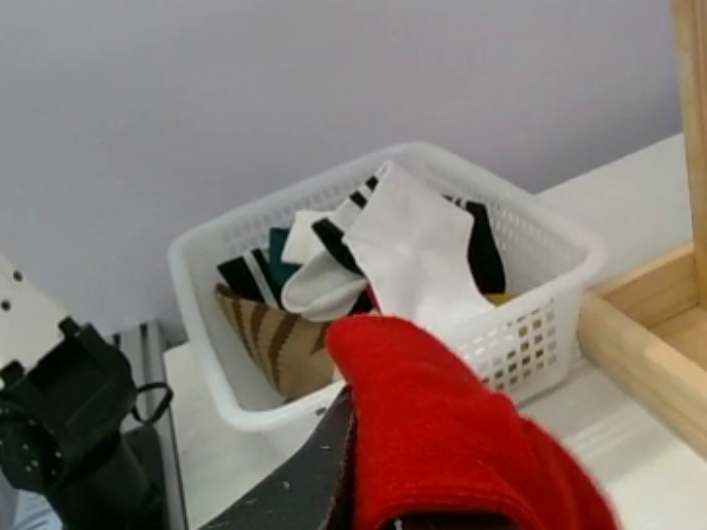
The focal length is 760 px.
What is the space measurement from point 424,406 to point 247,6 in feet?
2.281

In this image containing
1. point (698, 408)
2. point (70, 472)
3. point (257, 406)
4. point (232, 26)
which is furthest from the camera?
point (232, 26)

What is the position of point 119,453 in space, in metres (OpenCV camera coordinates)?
(-0.155, 0.125, 0.507)

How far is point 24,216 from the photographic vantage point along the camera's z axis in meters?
0.756

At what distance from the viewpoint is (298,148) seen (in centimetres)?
80.2

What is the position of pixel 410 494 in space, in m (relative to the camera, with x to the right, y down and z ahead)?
(0.007, 0.027, 0.090)

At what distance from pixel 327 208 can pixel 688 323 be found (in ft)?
1.144

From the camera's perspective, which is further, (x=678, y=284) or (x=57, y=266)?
(x=57, y=266)

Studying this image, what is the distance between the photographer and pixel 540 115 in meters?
0.862

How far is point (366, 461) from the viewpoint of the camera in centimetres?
10.3

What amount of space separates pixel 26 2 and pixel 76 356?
0.378 meters

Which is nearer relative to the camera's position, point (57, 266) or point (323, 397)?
point (323, 397)

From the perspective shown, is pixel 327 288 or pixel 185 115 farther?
pixel 185 115

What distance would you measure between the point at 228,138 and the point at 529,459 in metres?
0.711

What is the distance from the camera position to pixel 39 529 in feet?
1.863

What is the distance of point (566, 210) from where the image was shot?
0.753 metres

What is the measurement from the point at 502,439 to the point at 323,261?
51.4 centimetres

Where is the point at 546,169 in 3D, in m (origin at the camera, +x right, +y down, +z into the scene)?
(0.227, -0.111, 0.888)

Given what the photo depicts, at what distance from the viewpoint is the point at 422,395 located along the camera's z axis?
0.111m

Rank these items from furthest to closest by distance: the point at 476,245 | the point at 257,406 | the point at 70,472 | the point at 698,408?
1. the point at 476,245
2. the point at 257,406
3. the point at 70,472
4. the point at 698,408

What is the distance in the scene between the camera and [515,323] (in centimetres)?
46.1

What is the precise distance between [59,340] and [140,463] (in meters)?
0.151

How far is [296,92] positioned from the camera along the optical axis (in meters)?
0.781
